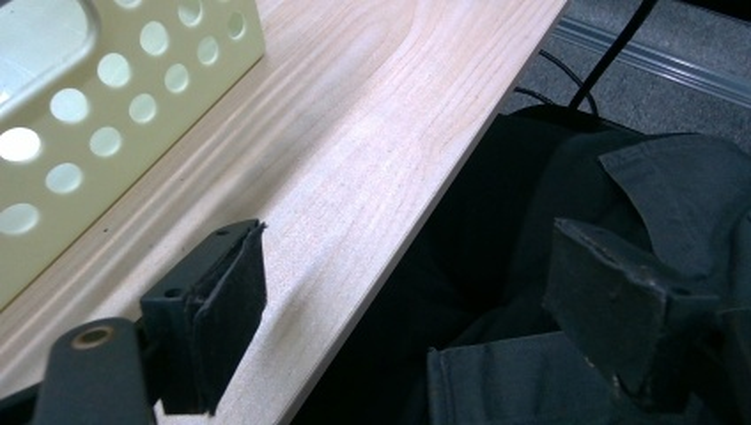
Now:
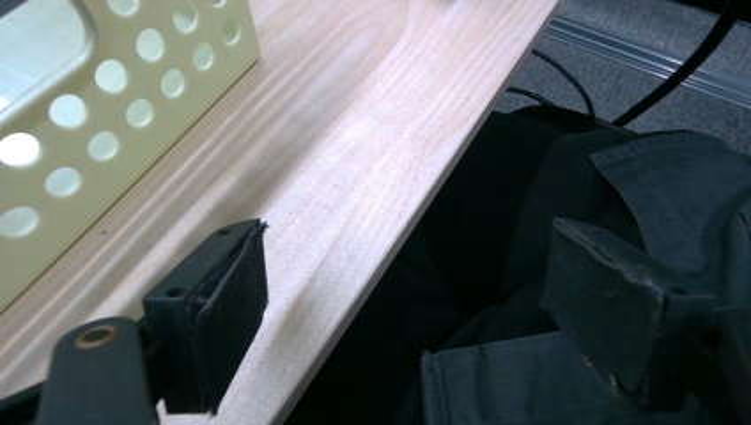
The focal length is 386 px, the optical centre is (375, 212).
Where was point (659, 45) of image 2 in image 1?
[664, 45]
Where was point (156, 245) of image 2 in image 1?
[159, 243]
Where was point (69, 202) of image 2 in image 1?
[71, 199]
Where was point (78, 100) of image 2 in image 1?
[80, 94]
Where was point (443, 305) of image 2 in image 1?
[447, 306]
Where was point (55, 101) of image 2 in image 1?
[57, 95]
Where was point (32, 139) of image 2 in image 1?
[33, 133]
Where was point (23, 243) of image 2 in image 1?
[24, 240]
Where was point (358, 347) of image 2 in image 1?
[362, 348]
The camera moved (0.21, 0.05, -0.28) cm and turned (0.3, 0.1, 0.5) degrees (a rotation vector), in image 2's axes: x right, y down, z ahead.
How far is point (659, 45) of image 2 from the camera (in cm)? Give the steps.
In image 1: (664, 45)
Lens distortion: small
Without the rotation = (664, 45) rotated by (-0.3, -0.1, -0.5) degrees = (661, 45)
Disparity in x = 661 - 659 = 2 px, too small to triangulate
Depth: about 133.8 cm
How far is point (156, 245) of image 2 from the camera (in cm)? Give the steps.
In image 1: (159, 243)
Lens distortion: small
Without the rotation = (159, 243) rotated by (-0.3, -0.1, -0.5) degrees = (158, 247)
Disparity in x = 158 - 156 = 2 px, too small to triangulate
Depth: about 12.6 cm
